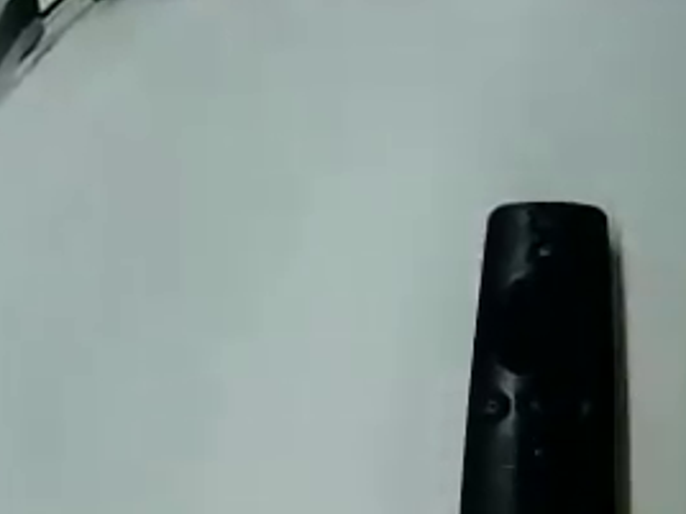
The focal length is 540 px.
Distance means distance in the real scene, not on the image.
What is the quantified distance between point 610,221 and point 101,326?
0.671ft

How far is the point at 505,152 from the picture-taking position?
0.637 ft

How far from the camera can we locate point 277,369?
17.2 cm

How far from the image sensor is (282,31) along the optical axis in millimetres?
311

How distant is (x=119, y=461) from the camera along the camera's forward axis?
0.578 feet

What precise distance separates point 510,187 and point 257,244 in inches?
3.79

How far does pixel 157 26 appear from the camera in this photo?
40.5cm

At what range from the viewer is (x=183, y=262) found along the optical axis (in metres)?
0.218

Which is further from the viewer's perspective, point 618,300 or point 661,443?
point 618,300

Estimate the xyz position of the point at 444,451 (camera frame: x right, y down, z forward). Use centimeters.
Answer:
(2.6, 5.2, 13.8)

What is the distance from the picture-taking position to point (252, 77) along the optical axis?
0.288 meters

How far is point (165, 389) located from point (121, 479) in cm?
3.6

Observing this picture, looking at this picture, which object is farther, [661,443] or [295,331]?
[295,331]

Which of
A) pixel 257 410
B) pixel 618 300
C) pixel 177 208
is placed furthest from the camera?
pixel 177 208

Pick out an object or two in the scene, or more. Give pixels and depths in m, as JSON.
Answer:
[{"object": "worktop", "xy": [208, 272], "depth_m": 0.209}, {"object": "remote control", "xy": [538, 451], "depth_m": 0.110}]

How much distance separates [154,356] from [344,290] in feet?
0.258

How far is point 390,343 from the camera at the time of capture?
16.3 cm

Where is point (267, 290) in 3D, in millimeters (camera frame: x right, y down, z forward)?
(-27, 11, 193)
